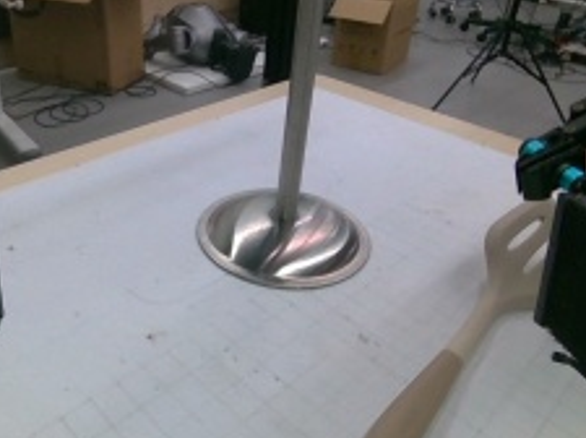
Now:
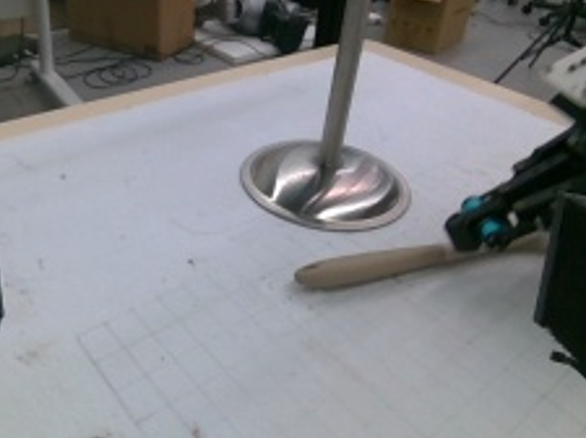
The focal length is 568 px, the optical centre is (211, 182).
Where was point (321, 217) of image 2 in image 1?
[280, 275]
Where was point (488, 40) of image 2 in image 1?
[430, 58]
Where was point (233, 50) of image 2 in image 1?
[184, 81]
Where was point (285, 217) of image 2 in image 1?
[244, 278]
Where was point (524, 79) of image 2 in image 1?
[468, 94]
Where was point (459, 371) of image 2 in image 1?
out of view
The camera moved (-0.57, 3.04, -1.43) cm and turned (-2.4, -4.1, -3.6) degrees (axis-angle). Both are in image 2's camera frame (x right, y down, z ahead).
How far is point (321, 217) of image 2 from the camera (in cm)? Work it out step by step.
Same point in image 1: (280, 275)
Lens distortion: small
Corrected for the turn = (280, 275) rotated by (2.4, 4.1, 3.6) degrees = (316, 257)
Parallax in y = 257 − 217 = 40 px
Pixels from centre = 257 − 182 = 75 px
Depth = (focal length × move down − pixels from centre × move ahead) / parallax = (568 × 3.04 − 75 × (-1.43)) / 40 = (1726.72 − (-107.25)) / 40 = 1833.97 / 40 = 45.8 cm
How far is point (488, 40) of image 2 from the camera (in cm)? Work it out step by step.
Same point in image 1: (430, 58)
Lens distortion: small
Corrected for the turn = (430, 58) rotated by (2.4, 4.1, 3.6) degrees = (489, 44)
Parallax in y = 44 − 40 = 4 px, too small to triangulate
Depth ≈ 292.4 cm
